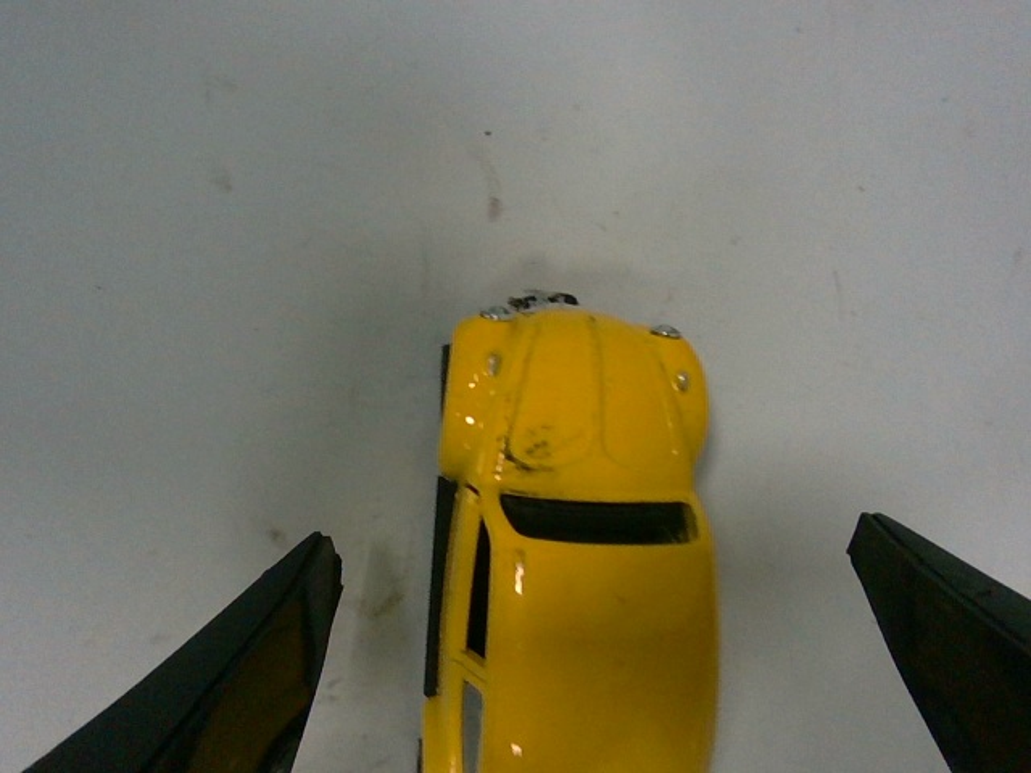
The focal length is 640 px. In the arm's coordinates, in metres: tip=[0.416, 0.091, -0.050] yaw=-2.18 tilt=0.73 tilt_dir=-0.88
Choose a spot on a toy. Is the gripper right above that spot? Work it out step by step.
Toy: at (572, 582)
Spot straight below the gripper: (566, 538)
Error right in the picture: about 0.000 m
Error up in the picture: about -0.006 m
Picture right, in the arm's axes = (cos(yaw), sin(yaw)) = (cos(-2.18), sin(-2.18)) = (-0.572, -0.820)
Picture up, in the arm's axes = (-sin(yaw), cos(yaw)) = (0.820, -0.572)
Move = error right * picture right + error up * picture up = 0.000 * (-0.572, -0.820) + (-0.006) * (0.820, -0.572) = (-0.005, 0.003) m
Target = tip + move = (0.416, 0.091) + (-0.005, 0.003) = (0.411, 0.094) m
Length of the move = sqrt((-0.005)^2 + 0.003^2) = 0.006 m
Lined up (within 0.02 m)? 0.006 < 0.02, so yes
